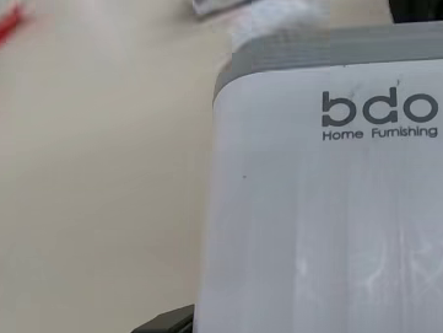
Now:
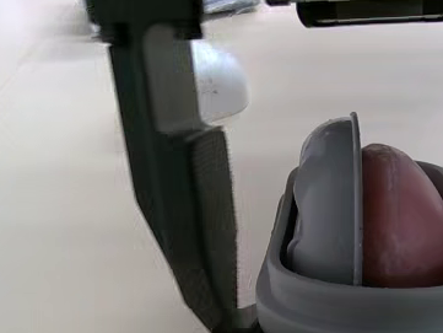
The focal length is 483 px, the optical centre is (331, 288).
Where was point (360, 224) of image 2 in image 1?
out of view
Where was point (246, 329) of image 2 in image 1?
on the gripper
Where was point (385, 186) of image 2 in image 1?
out of view
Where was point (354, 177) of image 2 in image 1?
out of view
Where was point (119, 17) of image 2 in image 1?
out of view
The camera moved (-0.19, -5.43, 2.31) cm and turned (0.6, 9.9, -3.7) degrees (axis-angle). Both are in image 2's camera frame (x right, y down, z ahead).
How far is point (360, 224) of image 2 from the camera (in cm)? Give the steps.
Same point in image 1: out of view, so can't triangulate
Depth ≈ 7.4 cm
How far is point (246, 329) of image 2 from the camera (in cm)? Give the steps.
Same point in image 1: it moves with the camera, so can't triangulate
Depth ≈ 7.9 cm
